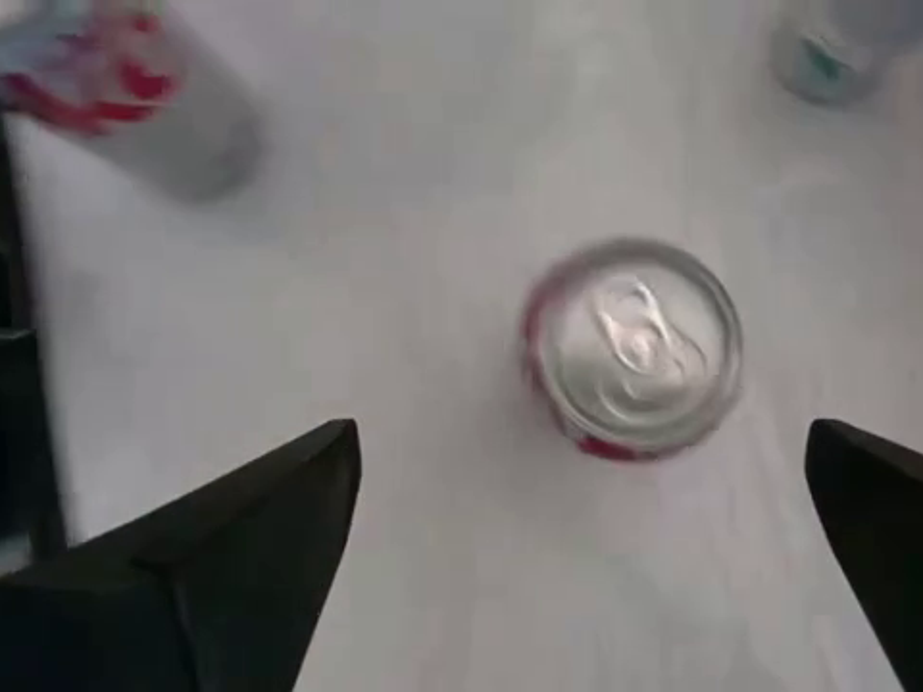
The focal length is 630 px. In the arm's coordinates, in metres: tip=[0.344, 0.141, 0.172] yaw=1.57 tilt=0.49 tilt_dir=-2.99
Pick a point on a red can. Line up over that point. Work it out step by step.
Red can: at (635, 350)
Going straight down, the gripper lands at: (591, 442)
Error right in the image ≈ 0.011 m
Error up in the image ≈ 0.024 m
Image right, in the arm's axes = (cos(yaw), sin(yaw)) = (cos(1.57), sin(1.57)) = (0.001, 1.000)
Image up, in the arm's axes = (-sin(yaw), cos(yaw)) = (-1.000, 0.001)
Move = error right * image right + error up * image up = 0.011 * (0.001, 1.000) + 0.024 * (-1.000, 0.001) = (-0.024, 0.011) m
Goal = tip + move = (0.344, 0.141) + (-0.024, 0.011) = (0.320, 0.152) m
Distance to move = sqrt((-0.024)^2 + 0.011^2) = 0.026 m
Lined up before the move (within 0.02 m)? 0.026 >= 0.02, so no
